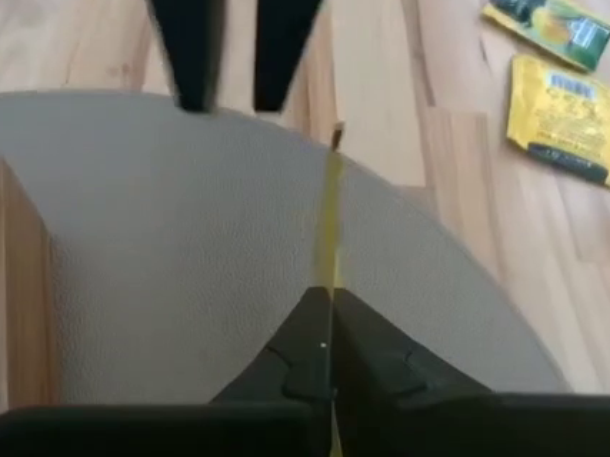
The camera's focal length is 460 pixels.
What's the camera depth reading for the round grey mat @ (x=189, y=256)?
Answer: roughly 0.176 m
Okay, how far behind the yellow tea sachet @ (x=330, y=214) does the spot at pixel (x=403, y=92) sit?
Answer: roughly 0.046 m
So how far is the spot at pixel (x=430, y=232) from the yellow tea sachet @ (x=330, y=214)?
Answer: roughly 0.044 m
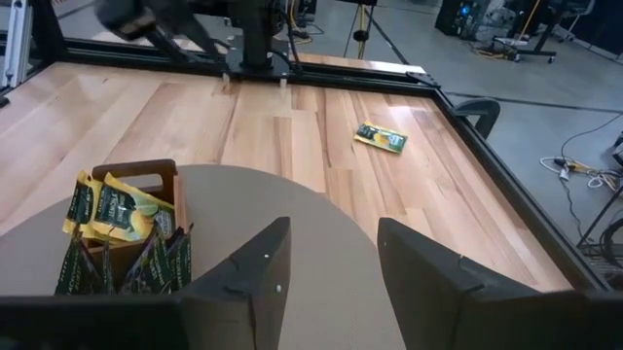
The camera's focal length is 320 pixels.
What's the camera depth reading for the spot at pixel (x=590, y=266)?
Answer: roughly 0.330 m
Okay, how far behind the yellow sachets @ (x=116, y=210) does the spot at pixel (x=581, y=174) sit?
Answer: roughly 1.833 m
So how far is the lone sachet @ (x=381, y=138) from the yellow sachets @ (x=116, y=210)?
Answer: roughly 0.376 m
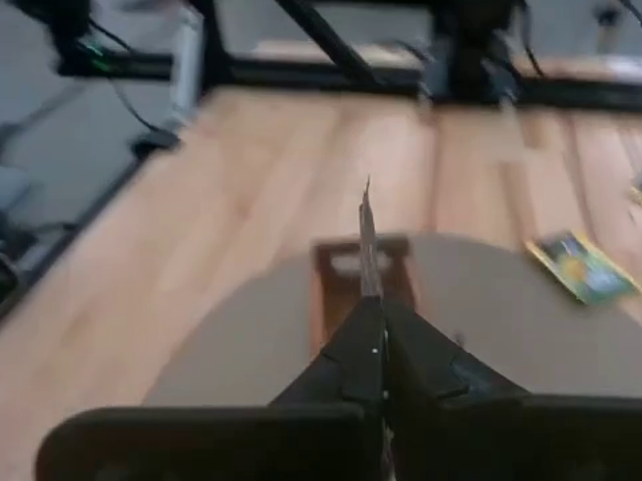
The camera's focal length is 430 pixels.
What's the camera depth reading for the spot at pixel (x=131, y=457)?
Answer: roughly 0.036 m
Okay, how far behind the spot at pixel (x=221, y=222) does the spot at pixel (x=297, y=123) sit?
Answer: roughly 0.133 m
So how far is the spot at pixel (x=492, y=88) from the mat @ (x=528, y=334)?
Answer: roughly 0.377 m
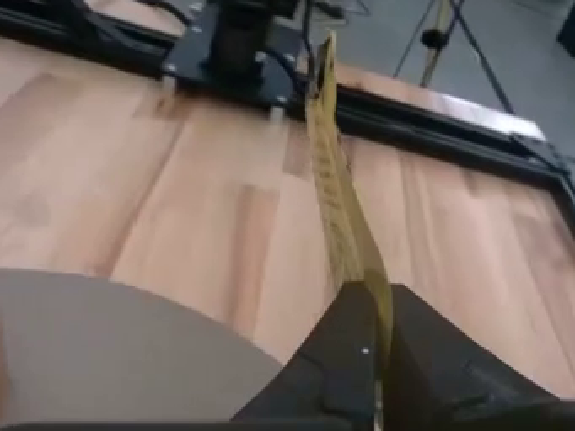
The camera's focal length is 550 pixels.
What's the camera depth reading for the spot at pixel (x=363, y=199)?
Answer: roughly 0.475 m
Okay, how far behind the spot at pixel (x=560, y=233) does the spot at pixel (x=381, y=21) sit?
Answer: roughly 3.124 m
So how far is the spot at pixel (x=503, y=300) from the spot at pixel (x=560, y=233)?
Answer: roughly 0.148 m
